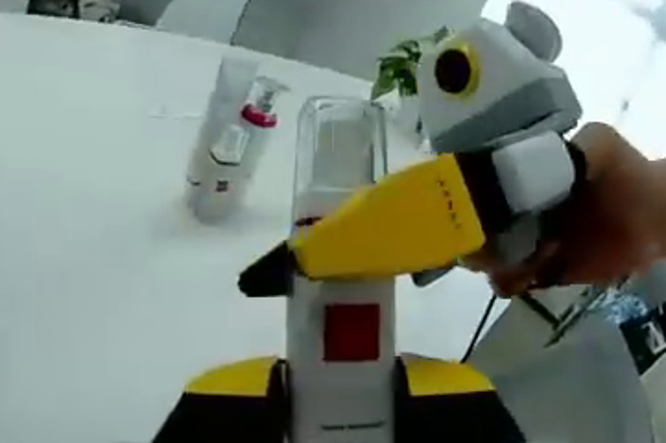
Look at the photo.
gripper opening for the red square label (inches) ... 0.6
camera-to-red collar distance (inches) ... 16.9
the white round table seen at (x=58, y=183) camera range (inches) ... 13.8
